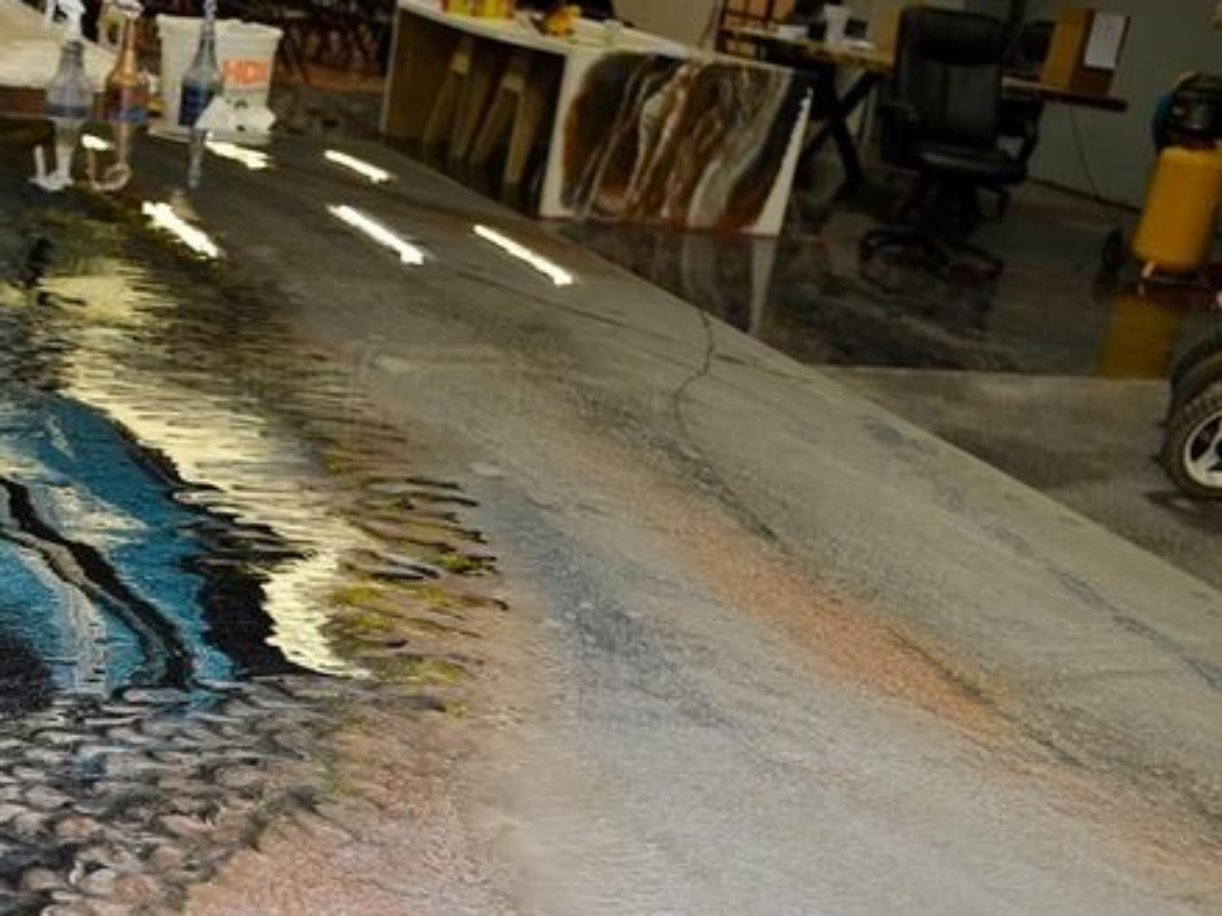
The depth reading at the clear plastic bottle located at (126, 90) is 4.32 m.
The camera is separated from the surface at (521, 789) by 2.59 m.
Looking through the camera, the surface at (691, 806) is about 2.59 m away.
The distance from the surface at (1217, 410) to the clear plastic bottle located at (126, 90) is 2.65 m.
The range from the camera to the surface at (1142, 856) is 2.62 m.
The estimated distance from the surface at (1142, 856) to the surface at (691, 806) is 0.55 m.
